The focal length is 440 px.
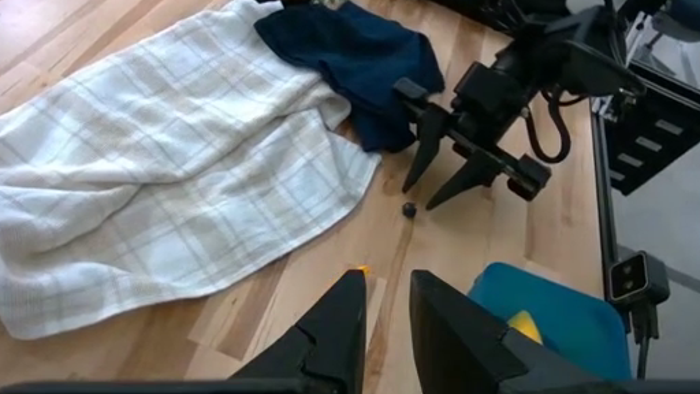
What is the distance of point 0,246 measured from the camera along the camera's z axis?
264 millimetres

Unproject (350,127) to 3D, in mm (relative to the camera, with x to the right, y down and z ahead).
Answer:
(1, -77, 499)

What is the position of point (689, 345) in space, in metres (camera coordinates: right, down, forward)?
(1.278, 0.558, 1.613)

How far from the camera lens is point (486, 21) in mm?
732

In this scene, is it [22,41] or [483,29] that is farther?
[483,29]

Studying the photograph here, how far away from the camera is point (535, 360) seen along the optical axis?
62 millimetres

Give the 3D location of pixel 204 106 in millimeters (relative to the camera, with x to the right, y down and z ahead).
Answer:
(-142, -88, 437)

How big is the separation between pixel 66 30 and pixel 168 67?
13.0 cm

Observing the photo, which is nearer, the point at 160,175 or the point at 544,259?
the point at 160,175

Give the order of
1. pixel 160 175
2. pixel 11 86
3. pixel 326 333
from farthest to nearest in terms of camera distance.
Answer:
pixel 11 86 > pixel 160 175 > pixel 326 333

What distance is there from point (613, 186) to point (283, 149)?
718 mm

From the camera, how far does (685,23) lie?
215.3 cm

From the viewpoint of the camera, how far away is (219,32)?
491 millimetres

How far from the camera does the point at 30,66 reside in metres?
0.430

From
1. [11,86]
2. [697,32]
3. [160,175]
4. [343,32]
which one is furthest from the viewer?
[697,32]

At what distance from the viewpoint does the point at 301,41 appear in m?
0.505

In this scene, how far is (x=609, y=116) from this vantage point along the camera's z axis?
77.2 centimetres

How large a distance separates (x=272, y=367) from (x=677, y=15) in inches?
109.11

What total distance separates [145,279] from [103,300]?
3.1cm

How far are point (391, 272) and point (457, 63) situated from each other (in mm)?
375

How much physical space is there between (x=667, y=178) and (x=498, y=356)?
2.700 m

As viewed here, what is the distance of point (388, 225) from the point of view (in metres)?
0.436

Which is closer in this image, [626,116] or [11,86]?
[11,86]
